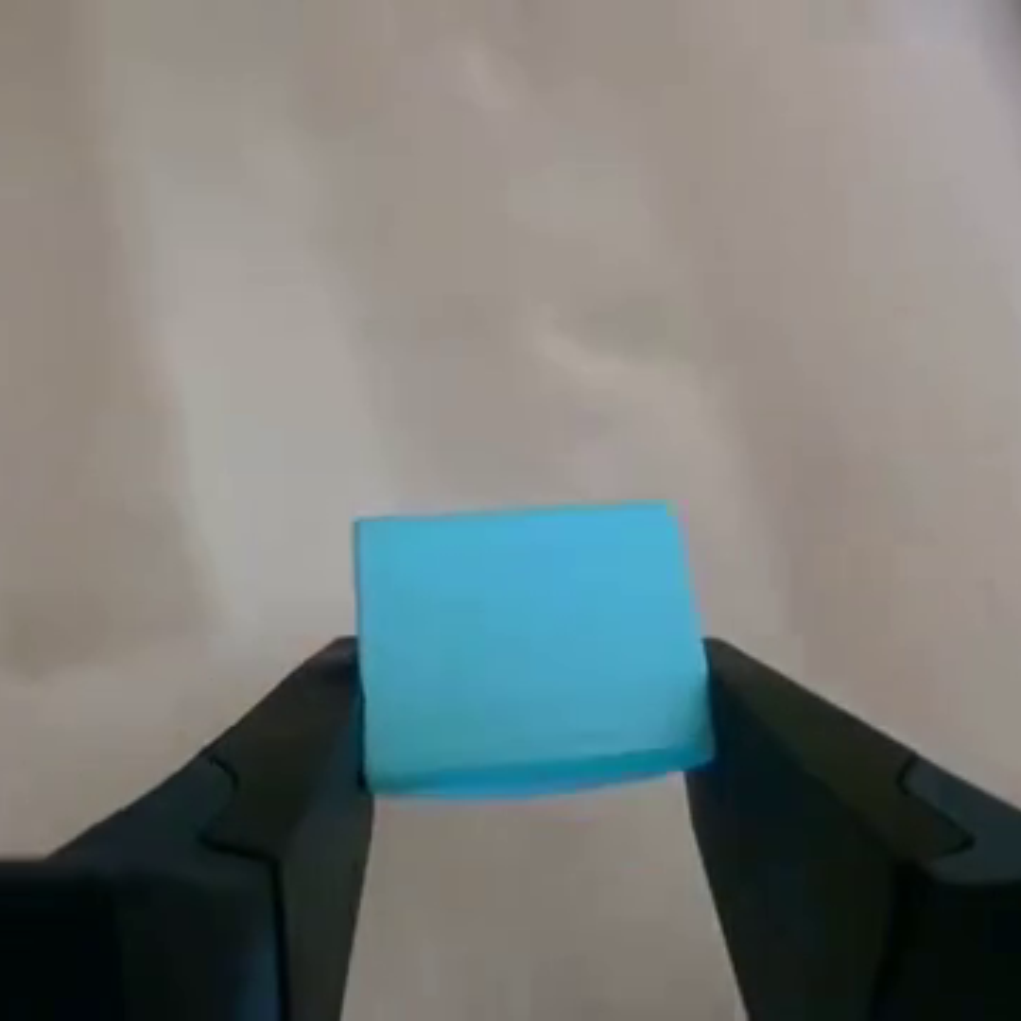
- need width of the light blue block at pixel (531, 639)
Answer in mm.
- 34 mm.
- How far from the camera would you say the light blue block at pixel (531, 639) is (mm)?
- 92 mm.
